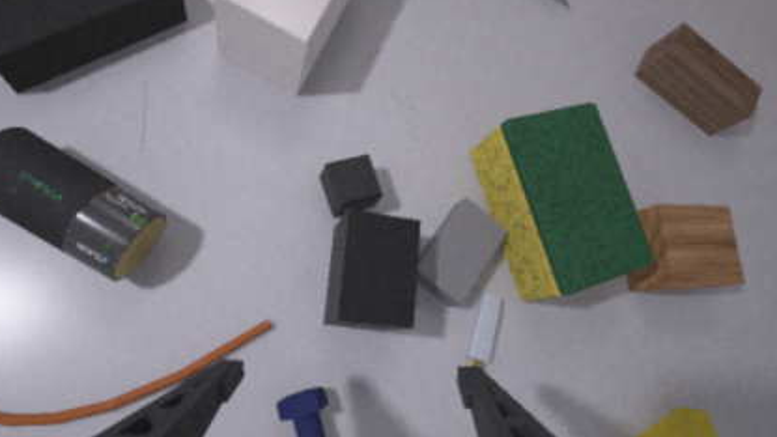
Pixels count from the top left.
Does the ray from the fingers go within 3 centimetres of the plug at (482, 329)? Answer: no
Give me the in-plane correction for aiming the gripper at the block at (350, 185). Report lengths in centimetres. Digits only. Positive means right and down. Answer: [-0.7, -4.9]
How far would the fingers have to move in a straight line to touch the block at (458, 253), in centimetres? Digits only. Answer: 11.0
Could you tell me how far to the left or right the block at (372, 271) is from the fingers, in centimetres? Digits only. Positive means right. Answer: +0.4
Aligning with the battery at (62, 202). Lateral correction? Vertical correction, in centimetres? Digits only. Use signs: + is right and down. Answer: [-10.8, -4.6]
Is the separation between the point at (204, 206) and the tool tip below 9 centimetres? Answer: no
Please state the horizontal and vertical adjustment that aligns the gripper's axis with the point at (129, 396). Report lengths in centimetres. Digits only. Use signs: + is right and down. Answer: [-9.3, +3.3]
